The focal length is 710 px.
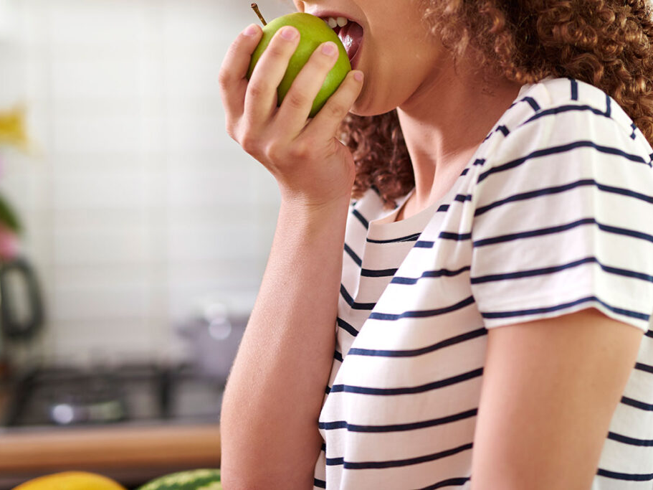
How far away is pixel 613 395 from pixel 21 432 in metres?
1.44

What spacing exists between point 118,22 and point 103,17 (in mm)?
44

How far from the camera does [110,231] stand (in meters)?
2.15

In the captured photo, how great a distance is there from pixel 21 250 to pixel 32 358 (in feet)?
1.08

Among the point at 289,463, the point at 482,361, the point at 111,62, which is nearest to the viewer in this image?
the point at 482,361

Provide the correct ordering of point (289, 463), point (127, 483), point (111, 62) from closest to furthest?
point (289, 463)
point (127, 483)
point (111, 62)

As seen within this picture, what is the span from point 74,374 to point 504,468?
5.60 feet

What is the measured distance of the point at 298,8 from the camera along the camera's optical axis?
773 millimetres

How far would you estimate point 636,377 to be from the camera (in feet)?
1.90

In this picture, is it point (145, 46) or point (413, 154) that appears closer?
point (413, 154)

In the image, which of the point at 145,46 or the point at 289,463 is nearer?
the point at 289,463

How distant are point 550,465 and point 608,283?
0.43 ft

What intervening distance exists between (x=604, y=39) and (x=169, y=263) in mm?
1740

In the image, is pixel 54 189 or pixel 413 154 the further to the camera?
pixel 54 189

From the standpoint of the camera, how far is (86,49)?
2.09m

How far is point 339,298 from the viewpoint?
0.76 meters

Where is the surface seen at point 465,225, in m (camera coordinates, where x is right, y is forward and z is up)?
(0.11, 0.54, 0.01)

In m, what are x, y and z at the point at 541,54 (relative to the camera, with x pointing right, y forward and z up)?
(0.19, 0.62, 0.17)

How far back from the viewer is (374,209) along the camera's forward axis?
0.89 m

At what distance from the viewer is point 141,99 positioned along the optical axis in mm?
2132

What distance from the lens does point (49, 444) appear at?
1.54 meters

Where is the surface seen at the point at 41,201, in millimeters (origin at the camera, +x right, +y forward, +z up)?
(-850, 2120, 131)

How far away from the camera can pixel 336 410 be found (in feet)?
2.11
